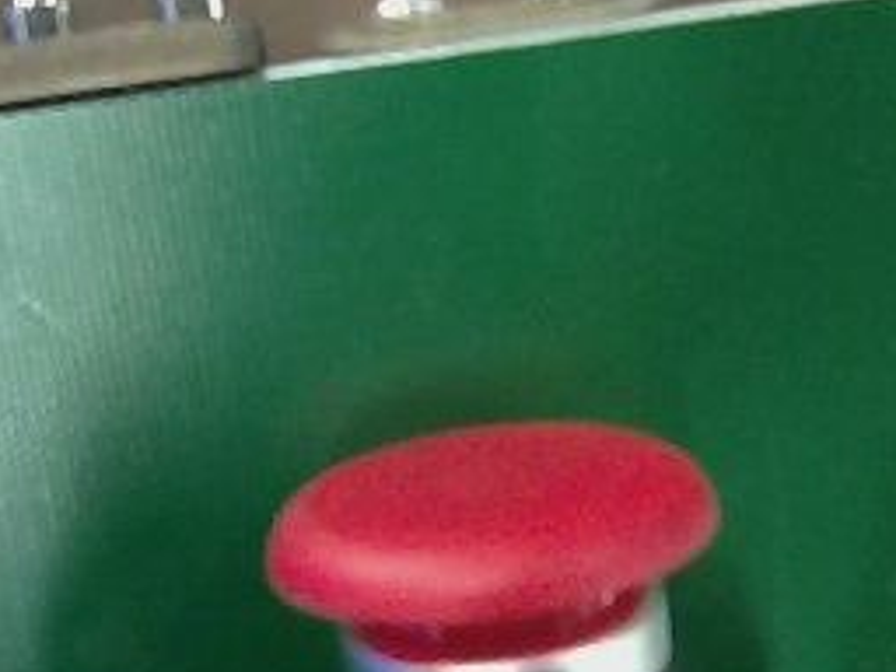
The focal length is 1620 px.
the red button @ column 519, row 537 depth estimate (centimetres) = 13.9
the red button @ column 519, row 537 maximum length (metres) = 0.041
